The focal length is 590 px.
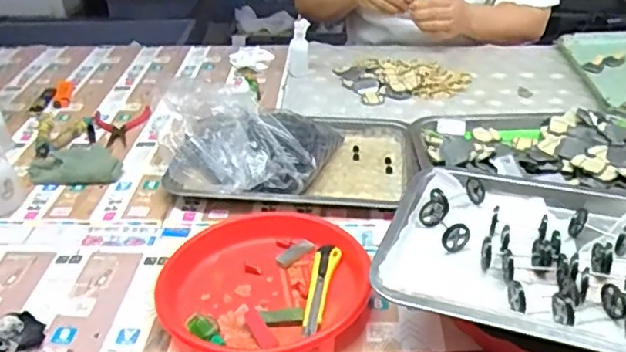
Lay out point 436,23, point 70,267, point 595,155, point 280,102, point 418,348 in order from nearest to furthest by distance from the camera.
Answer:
point 418,348, point 70,267, point 595,155, point 280,102, point 436,23

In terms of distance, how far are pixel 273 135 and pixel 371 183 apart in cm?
13.7

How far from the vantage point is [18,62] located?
1150mm

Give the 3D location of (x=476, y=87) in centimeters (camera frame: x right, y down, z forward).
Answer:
(26.5, -14.3, 95.9)

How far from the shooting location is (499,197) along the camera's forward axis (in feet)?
1.896

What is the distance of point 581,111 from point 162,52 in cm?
76.7

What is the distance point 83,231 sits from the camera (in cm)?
68.4

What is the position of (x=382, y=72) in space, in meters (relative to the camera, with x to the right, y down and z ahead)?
(0.118, -0.176, 1.002)

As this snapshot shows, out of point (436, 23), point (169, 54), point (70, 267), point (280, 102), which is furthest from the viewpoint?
point (169, 54)

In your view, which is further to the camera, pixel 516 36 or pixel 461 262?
pixel 516 36

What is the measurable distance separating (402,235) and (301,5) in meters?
0.857

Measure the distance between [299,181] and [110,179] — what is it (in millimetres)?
257

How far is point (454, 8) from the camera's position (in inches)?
41.18

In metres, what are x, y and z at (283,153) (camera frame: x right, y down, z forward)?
(-0.035, -0.027, 0.694)

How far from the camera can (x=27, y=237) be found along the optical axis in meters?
0.679

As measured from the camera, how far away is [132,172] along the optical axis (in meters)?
0.779

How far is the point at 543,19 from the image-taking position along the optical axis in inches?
46.85

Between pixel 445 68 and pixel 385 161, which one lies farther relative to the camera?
pixel 445 68

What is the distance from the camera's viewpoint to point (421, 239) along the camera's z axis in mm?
539

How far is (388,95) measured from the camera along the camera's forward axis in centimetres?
94.3

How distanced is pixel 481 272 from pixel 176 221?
1.162 feet

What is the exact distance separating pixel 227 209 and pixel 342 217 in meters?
0.140

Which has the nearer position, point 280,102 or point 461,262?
point 461,262
